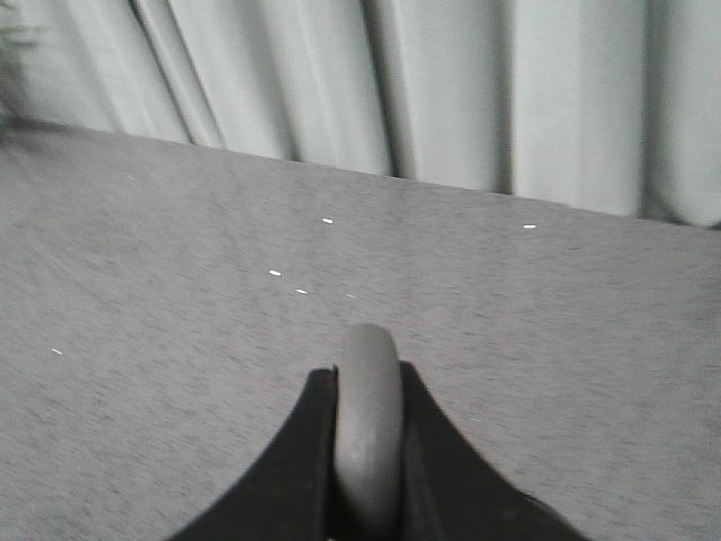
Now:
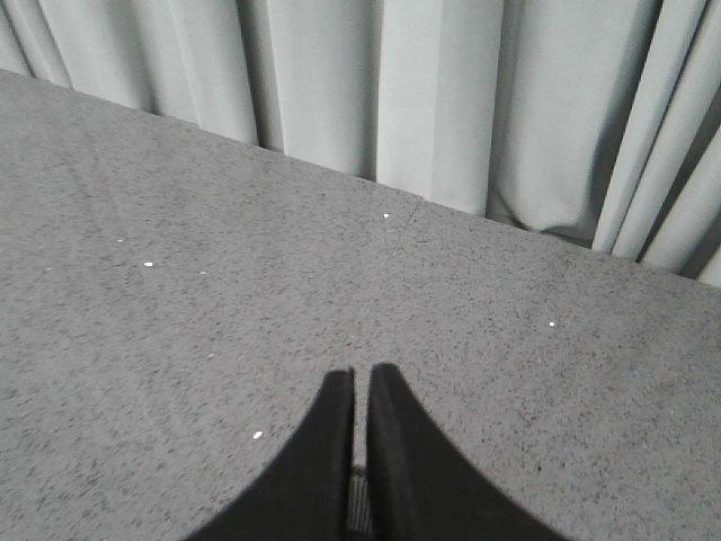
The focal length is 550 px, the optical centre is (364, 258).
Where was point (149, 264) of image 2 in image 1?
[302, 292]
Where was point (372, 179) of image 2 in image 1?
[511, 194]
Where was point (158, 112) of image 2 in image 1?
[300, 159]
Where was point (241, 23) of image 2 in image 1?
[371, 61]
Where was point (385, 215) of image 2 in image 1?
[530, 226]
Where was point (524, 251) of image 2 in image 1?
[695, 250]
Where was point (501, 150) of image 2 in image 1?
[654, 144]
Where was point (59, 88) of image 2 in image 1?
[215, 150]
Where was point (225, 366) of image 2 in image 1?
hidden
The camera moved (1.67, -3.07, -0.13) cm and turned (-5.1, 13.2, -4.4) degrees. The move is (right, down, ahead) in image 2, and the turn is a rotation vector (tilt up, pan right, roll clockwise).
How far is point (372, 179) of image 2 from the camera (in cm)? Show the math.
Same point in image 1: (511, 194)
Lens distortion: small
Without the rotation = (511, 194) rotated by (5.1, -13.2, 4.4) degrees = (388, 153)
Disparity in y = 153 - 179 = -26 px
Pixels from centre = 153 - 258 = -105 px
Depth = (focal length × move down - pixels from centre × move ahead) / disparity = (550 × (-3.07) - (-105) × (-0.13)) / (-26) = (-1688.5 - 13.65) / (-26) = -1702.15 / (-26) = 65.5 cm
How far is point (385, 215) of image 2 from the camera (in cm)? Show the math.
Same point in image 1: (530, 226)
Lens distortion: small
Without the rotation = (530, 226) rotated by (5.1, -13.2, 4.4) degrees = (403, 186)
Disparity in y = 186 - 215 = -29 px
Pixels from centre = 186 - 258 = -72 px
Depth = (focal length × move down - pixels from centre × move ahead) / disparity = (550 × (-3.07) - (-72) × (-0.13)) / (-29) = (-1688.5 - 9.36) / (-29) = -1697.86 / (-29) = 58.5 cm
